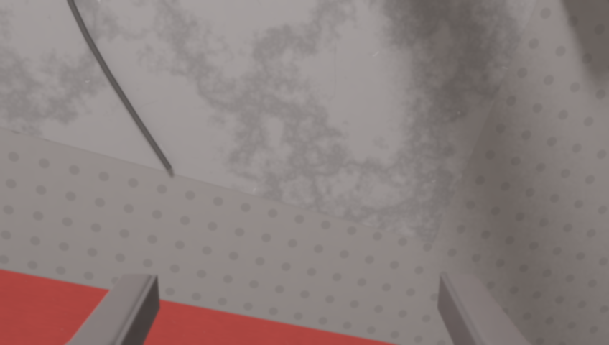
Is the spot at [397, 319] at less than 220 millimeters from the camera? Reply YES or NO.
NO.
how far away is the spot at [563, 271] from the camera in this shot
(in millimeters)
515 millimeters.
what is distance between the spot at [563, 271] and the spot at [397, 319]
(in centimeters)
16.8 centimeters.
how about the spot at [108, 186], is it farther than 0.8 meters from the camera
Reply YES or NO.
NO.
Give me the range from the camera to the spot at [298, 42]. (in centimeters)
42.8 centimeters.
